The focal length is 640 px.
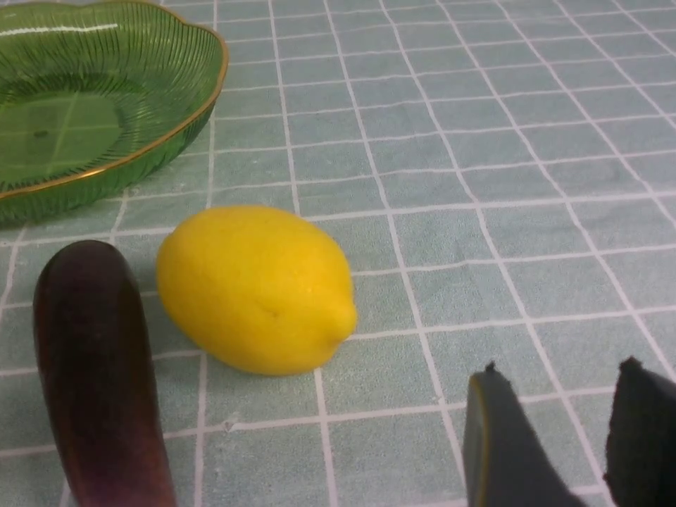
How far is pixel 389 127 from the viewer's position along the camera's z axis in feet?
1.354

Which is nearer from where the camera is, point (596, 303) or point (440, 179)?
point (596, 303)

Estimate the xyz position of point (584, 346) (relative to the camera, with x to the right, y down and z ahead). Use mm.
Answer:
(106, 40, 281)

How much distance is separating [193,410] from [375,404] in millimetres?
75

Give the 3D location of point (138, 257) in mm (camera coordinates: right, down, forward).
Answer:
(-103, 2, 327)

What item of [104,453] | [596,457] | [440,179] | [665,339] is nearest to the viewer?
[104,453]

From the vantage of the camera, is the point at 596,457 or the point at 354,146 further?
the point at 354,146

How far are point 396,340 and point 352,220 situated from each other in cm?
8.4

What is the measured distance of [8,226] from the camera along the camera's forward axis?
13.52 inches

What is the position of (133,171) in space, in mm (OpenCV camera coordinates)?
(-111, -44, 343)

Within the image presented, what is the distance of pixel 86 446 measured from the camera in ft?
0.663

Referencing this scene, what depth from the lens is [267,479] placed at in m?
0.237

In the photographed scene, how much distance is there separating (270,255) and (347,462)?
0.275ft

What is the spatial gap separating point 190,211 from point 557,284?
0.642ft

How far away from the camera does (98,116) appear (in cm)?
42.5

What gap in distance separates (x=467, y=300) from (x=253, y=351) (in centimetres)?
11.2

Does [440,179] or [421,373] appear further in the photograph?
[440,179]

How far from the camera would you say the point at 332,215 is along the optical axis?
35.0 centimetres

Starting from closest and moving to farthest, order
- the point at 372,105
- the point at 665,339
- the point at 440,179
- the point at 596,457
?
the point at 596,457
the point at 665,339
the point at 440,179
the point at 372,105

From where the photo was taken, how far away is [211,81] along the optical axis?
1.300 ft

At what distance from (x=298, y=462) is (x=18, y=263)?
18.7 cm

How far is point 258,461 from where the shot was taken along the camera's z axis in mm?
243

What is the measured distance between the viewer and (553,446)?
24.6 centimetres
